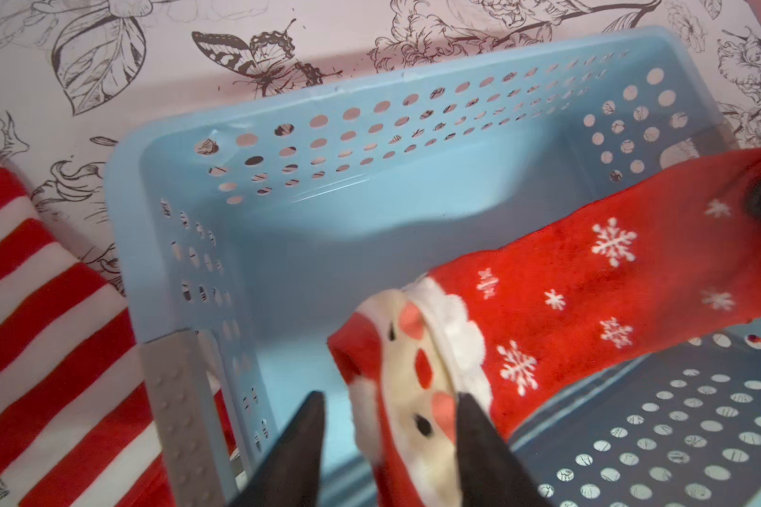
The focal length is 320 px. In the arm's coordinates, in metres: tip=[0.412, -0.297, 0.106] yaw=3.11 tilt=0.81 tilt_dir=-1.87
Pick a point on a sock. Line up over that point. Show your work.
Sock: pixel (659, 265)
Where the gripper would land: (351, 377)
Gap right in the image ≈ 0.155 m
Gap up in the image ≈ 0.054 m
Image right, in the arm's axes = (cos(yaw), sin(yaw)) = (cos(3.11), sin(3.11)) = (-1.000, 0.032)
Image up, in the arm's axes = (-sin(yaw), cos(yaw)) = (-0.032, -1.000)
Move = gap right · image right + gap up · image up = 0.155 · (-1.000, 0.032) + 0.054 · (-0.032, -1.000) = (-0.157, -0.049) m
Target = tip + move = (0.412, -0.297) + (-0.157, -0.049) = (0.255, -0.346) m
Length of the move = √((-0.157)² + (-0.049)²) = 0.164 m
Lined up to begin with (within 0.02 m)? 0.164 ≥ 0.02, so no
